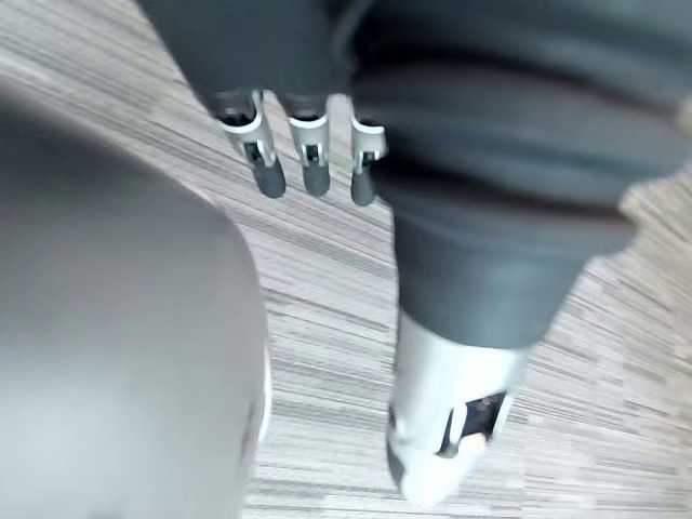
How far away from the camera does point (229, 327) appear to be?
0.364ft

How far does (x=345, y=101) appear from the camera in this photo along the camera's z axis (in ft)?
2.25

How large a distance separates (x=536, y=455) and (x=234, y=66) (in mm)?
933

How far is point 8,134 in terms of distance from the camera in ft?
0.26

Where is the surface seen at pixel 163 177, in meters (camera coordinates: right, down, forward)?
(-0.067, -0.032, 0.114)

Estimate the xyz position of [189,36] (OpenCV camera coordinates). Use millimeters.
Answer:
(-39, -55, 77)

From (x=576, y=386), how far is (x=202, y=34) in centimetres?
105.3

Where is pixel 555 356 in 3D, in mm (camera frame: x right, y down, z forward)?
(514, 221, 836)

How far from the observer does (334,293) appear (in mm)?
596

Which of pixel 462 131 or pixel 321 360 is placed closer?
pixel 462 131

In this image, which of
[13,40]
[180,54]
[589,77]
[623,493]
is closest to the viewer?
[589,77]

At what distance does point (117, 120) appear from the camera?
0.48 meters

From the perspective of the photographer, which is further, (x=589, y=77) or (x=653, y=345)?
(x=653, y=345)

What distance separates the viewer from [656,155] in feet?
0.20

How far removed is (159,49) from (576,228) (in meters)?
0.69

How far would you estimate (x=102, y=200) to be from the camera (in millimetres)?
88

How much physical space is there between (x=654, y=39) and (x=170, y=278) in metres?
0.12

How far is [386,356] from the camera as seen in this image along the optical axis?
0.62 meters

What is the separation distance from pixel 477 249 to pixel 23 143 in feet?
0.37

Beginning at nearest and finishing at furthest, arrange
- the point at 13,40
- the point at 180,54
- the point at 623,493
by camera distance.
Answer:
1. the point at 180,54
2. the point at 13,40
3. the point at 623,493

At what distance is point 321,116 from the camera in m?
0.14

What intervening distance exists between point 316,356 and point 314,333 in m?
0.04

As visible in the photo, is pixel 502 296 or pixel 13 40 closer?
pixel 502 296
